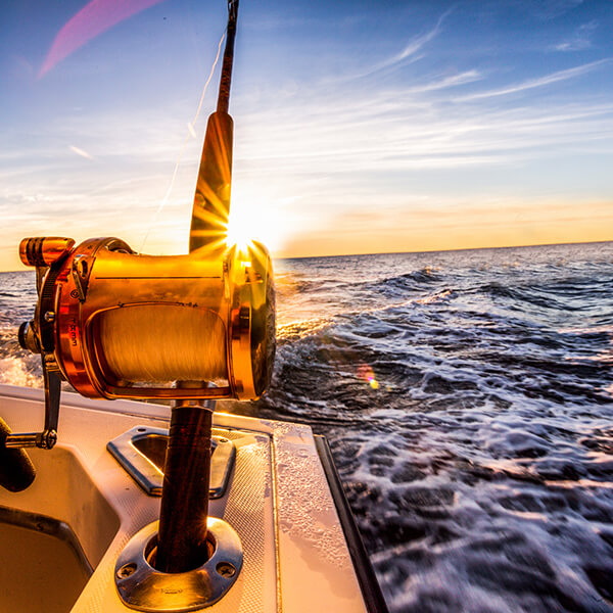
The fishing reel at pixel [150, 321] — depth? Report lengths in centimetres. Answer in a sentence. -> The estimated depth of the fishing reel at pixel [150, 321] from the camera is 30.1 centimetres.
Checking: how far is pixel [92, 296] from my camera right now? Report lengths in centimetres. Answer in a sentence. -> The z-distance from the camera to pixel [92, 296] is 28.5 centimetres.
How much distance separates the camera from pixel [220, 280]? Report lengths in centimetres. Answer in a sentence. -> From the viewpoint of this photo, pixel [220, 280] is 27.8 centimetres away.
the depth at pixel [248, 504]? Report lengths in centimetres. Answer in a sentence. -> The depth at pixel [248, 504] is 40.8 centimetres.
How far from the camera would you say pixel [183, 297] is? Report lengths in centimetres. Answer in a sentence. -> Relative to the camera, pixel [183, 297] sits at a depth of 27.9 centimetres.
